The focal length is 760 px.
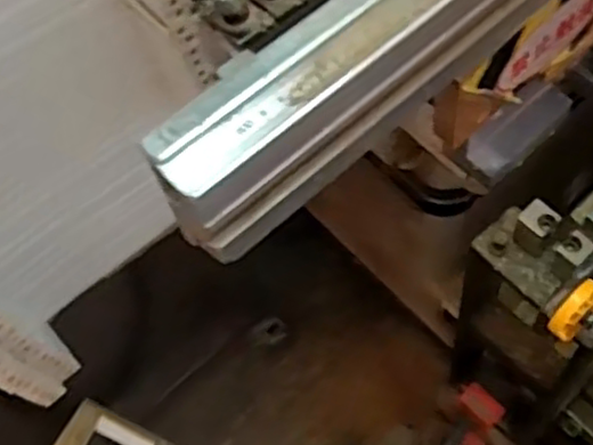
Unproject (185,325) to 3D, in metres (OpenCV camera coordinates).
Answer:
(-0.213, 0.200, 1.549)

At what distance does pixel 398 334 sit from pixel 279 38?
4.239ft

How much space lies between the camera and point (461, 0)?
351 millimetres

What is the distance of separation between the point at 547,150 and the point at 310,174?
2.920 ft

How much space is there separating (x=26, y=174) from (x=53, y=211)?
63 millimetres

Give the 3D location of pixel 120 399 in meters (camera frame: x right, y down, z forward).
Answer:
(-0.316, 0.321, 1.466)

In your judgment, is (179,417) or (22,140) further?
(179,417)

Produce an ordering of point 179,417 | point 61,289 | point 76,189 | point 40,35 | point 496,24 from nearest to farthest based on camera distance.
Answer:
point 496,24, point 40,35, point 76,189, point 61,289, point 179,417

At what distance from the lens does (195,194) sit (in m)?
0.309

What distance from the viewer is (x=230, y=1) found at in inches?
12.45

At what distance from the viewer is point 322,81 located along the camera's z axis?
1.065 ft

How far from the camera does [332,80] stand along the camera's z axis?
12.82 inches

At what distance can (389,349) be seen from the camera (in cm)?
155.7

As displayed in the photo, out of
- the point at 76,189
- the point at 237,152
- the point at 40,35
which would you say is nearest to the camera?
the point at 237,152

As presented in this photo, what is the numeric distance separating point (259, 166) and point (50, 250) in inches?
22.09

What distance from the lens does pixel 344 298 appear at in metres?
1.587

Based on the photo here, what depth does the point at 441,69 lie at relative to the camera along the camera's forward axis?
38.0 cm

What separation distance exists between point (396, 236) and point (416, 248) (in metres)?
0.043

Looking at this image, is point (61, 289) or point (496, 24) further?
point (61, 289)

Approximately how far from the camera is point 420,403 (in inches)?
59.64

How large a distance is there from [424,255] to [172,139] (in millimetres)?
1060

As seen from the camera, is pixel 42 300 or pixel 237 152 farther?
pixel 42 300

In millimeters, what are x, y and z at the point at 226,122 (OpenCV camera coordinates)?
(-28, -41, 314)
